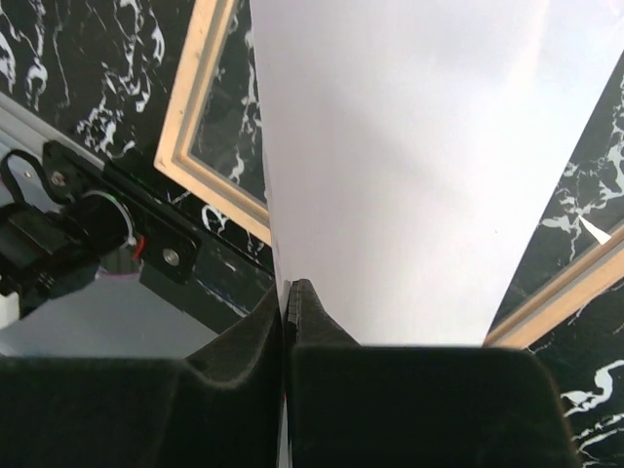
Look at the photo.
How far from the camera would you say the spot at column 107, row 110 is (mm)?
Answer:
390
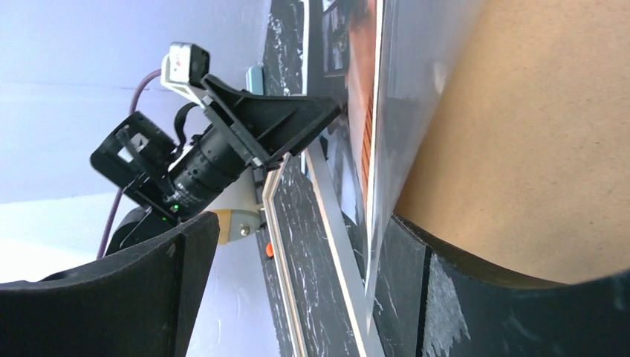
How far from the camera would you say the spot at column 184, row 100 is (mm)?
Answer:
768
